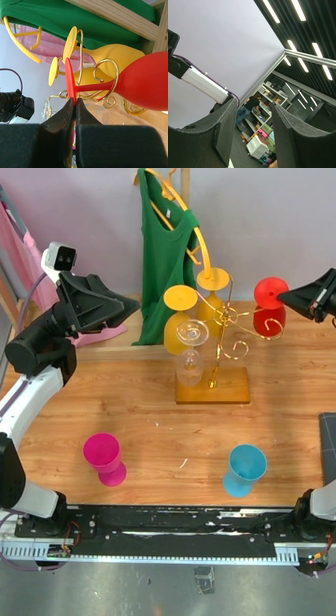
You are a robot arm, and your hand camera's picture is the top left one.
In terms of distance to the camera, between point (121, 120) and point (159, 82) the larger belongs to point (121, 120).
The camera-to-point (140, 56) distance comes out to 29.9 centimeters.
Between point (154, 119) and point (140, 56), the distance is 23.7 centimeters.
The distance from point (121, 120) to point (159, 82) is 48.4 centimeters.
